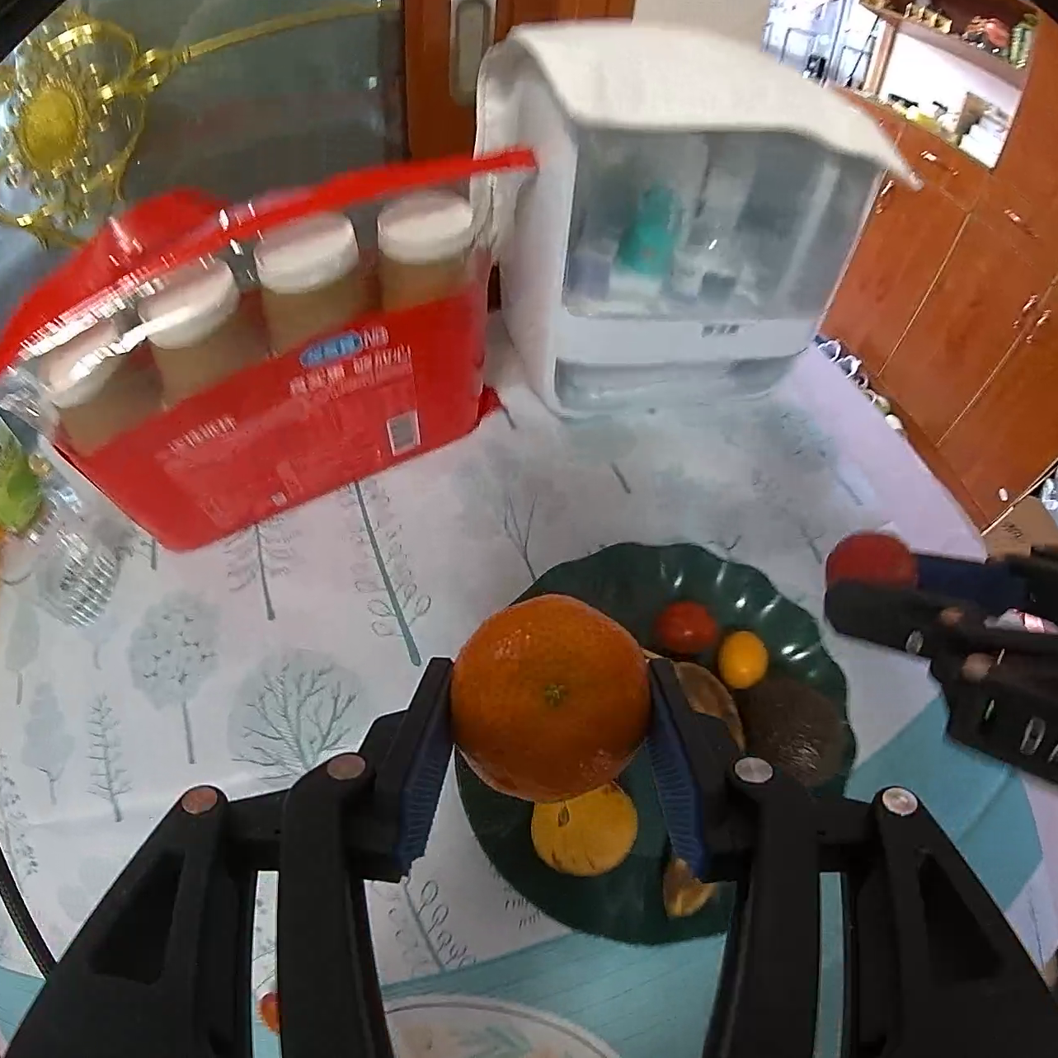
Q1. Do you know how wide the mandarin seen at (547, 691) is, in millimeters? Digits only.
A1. 42

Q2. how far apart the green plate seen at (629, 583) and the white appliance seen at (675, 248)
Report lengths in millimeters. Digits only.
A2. 227

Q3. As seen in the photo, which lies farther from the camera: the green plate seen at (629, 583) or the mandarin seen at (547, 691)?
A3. green plate

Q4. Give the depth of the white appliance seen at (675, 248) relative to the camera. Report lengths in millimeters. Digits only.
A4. 291

